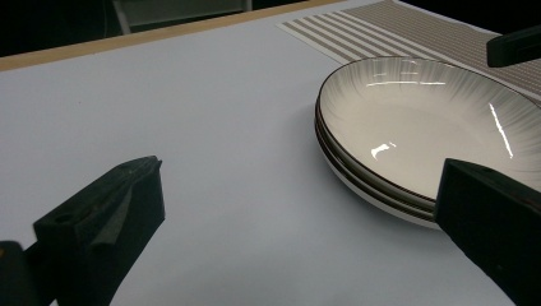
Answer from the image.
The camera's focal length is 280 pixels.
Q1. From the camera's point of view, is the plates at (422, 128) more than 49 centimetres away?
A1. No

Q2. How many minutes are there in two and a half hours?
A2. There are 150 minutes in two and a half hours.

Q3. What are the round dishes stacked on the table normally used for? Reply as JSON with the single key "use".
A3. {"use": "serving and eating food"}

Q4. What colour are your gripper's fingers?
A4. Black or very dark

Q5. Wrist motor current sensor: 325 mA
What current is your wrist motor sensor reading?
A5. 325 mA

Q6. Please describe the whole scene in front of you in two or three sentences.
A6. A stack of shallow, pale dishes with dark rims sits on the right side of a light tabletop. Behind it lies a striped mat or cloth, and the far edge of the table looks wooden. Dark gripper parts show at the sides of the view, and much of the tabletop is empty.

